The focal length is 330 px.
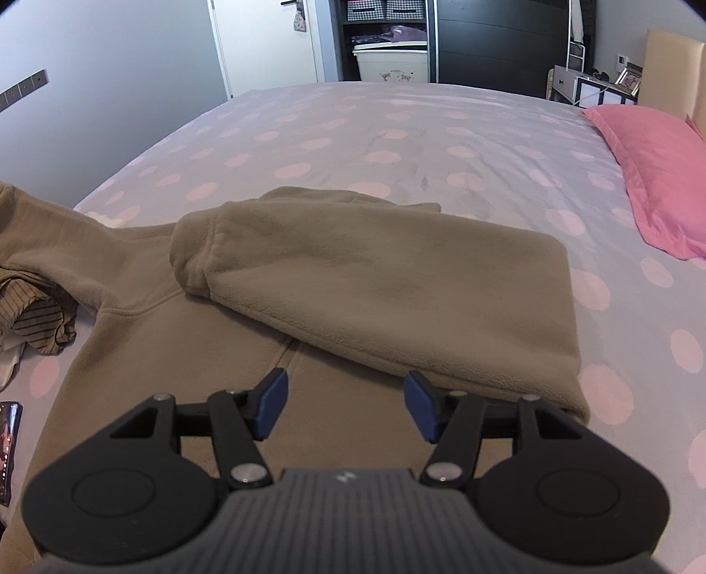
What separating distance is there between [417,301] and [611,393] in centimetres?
23.3

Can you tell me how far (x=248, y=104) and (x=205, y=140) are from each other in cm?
41.0

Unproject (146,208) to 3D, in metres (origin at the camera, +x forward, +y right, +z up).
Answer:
(0.601, -0.440, 0.172)

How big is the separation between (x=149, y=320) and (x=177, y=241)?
0.332ft

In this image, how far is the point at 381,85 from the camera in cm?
117.4

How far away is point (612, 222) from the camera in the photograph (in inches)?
17.94

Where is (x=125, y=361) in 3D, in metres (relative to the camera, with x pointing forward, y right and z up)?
(0.306, -0.256, -0.082)

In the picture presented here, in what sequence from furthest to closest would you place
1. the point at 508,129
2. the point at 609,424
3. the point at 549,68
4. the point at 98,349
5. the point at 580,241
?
the point at 549,68
the point at 508,129
the point at 580,241
the point at 98,349
the point at 609,424

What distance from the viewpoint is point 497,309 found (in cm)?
28.9

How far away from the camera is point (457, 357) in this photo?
0.247 m

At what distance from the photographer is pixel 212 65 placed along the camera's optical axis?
207.0 cm

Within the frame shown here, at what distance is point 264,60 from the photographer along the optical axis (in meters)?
2.090

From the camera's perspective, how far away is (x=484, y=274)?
0.313 metres

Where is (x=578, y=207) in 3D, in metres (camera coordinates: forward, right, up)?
(0.487, 0.403, 0.146)

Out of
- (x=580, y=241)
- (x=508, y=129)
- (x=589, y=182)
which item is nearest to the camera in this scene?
(x=580, y=241)

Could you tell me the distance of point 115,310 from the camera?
1.115ft

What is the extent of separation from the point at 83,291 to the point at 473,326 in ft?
1.524

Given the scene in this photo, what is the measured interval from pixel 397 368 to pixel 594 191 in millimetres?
593

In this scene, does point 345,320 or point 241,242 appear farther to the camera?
point 241,242

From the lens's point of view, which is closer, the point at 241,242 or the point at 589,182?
the point at 241,242

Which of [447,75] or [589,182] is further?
[447,75]

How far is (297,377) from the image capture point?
288 mm
